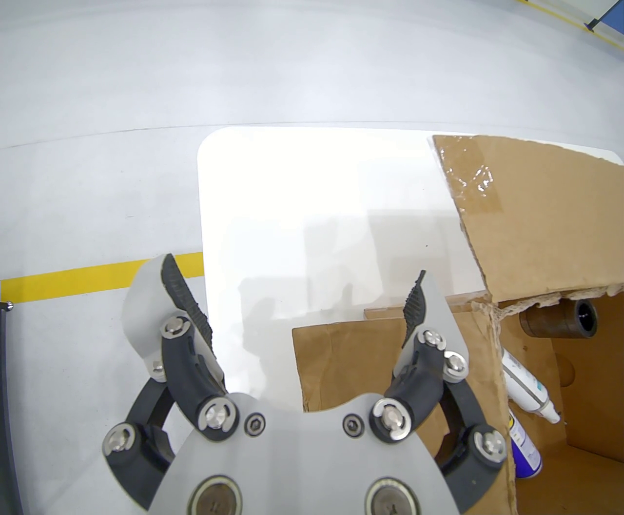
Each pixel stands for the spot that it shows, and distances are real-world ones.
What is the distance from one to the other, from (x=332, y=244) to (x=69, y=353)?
100.3 cm

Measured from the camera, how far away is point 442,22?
1.547 meters

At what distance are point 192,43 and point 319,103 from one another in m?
0.725

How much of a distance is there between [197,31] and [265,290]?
1.610m

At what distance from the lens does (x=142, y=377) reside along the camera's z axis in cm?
76.9

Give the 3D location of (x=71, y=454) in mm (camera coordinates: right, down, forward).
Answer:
(-752, 630, 668)

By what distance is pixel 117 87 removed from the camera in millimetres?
990

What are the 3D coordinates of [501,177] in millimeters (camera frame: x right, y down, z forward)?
(134, -57, 150)

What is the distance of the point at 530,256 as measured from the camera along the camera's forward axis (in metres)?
0.136

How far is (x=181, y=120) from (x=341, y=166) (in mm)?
1024

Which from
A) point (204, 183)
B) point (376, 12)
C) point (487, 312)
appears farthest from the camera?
point (376, 12)

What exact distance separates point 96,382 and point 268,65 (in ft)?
5.104

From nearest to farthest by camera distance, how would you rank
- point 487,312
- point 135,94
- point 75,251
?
point 487,312, point 75,251, point 135,94

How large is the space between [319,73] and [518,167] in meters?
1.390

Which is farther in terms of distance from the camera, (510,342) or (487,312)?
(510,342)

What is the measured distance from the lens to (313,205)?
0.975 feet

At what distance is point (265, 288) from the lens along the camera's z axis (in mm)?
262

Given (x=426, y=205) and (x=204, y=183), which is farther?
(x=426, y=205)

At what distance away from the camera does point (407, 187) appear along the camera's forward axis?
0.331 m

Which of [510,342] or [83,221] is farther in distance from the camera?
[83,221]

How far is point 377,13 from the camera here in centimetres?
143.2

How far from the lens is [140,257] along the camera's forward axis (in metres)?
0.856

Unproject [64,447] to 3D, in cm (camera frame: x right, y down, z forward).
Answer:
(-77.8, 60.9, 66.8)
